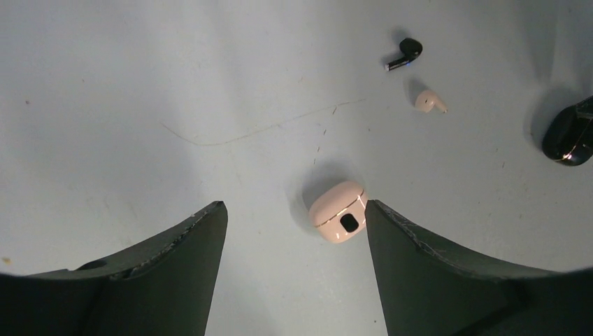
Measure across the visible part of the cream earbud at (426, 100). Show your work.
Physical size ~ 2.4 cm
Endpoints: (415, 100), (442, 101)
Size in pixels = sqrt((442 - 415)**2 + (101 - 100)**2) = 27 px
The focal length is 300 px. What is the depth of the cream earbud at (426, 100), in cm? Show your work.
Depth = focal length * physical size / size in pixels = 300 * 2.4 / 27 = 26.7 cm
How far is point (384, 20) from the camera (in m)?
0.24
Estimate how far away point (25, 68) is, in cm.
21.2
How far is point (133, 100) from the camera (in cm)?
22.7
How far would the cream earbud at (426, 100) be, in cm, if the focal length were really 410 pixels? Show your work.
Depth = focal length * physical size / size in pixels = 410 * 2.4 / 27 = 36.4 cm
